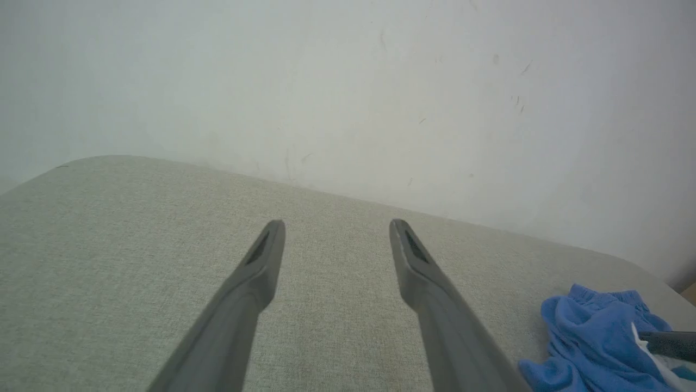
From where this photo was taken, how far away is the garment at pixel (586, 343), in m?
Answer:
Its depth is about 0.214 m.
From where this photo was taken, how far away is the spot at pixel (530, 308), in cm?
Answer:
It's 29.4 cm away.
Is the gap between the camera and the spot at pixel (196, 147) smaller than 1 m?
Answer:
Yes.
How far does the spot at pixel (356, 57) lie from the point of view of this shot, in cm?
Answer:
It's roughly 45.5 cm from the lens.
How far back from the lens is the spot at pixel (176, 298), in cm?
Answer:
Estimated at 20.5 cm.
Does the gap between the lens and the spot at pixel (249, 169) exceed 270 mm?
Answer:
Yes.
